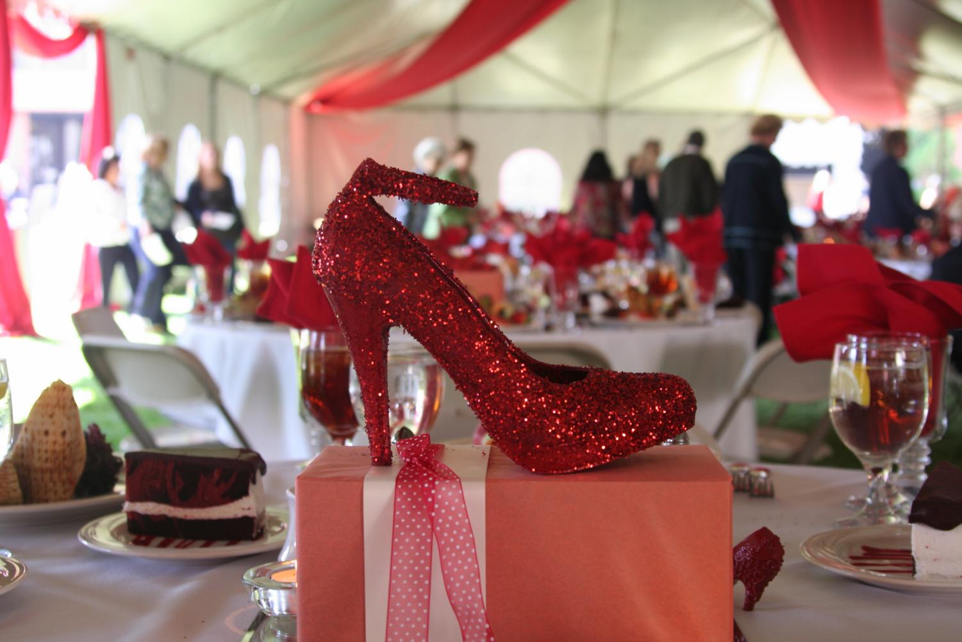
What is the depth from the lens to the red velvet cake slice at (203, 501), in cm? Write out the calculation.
Edges: (125, 493), (264, 495)
Real span across the line of sight ~ 12.7 cm
Apparent span = sqrt((264 - 125)**2 + (495 - 493)**2) = 139 px
Focal length ~ 980 px
Distance = focal length * real span / apparent span = 980 * 12.7 / 139 = 89.5 cm
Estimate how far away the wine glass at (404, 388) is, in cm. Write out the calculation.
Edges: (393, 348), (393, 442)
Real span across the line of sight ~ 10.1 cm
Apparent span = 442 - 348 = 94 px
Distance = focal length * real span / apparent span = 980 * 10.1 / 94 = 105.3 cm
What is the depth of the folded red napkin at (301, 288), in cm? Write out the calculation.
Edges: (299, 246), (299, 329)
Real span across the line of sight ~ 9.6 cm
Apparent span = 329 - 246 = 83 px
Distance = focal length * real span / apparent span = 980 * 9.6 / 83 = 113.3 cm
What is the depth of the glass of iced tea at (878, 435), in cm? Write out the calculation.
Edges: (879, 336), (879, 523)
Real span across the line of sight ~ 18.2 cm
Apparent span = 523 - 336 = 187 px
Distance = focal length * real span / apparent span = 980 * 18.2 / 187 = 95.4 cm
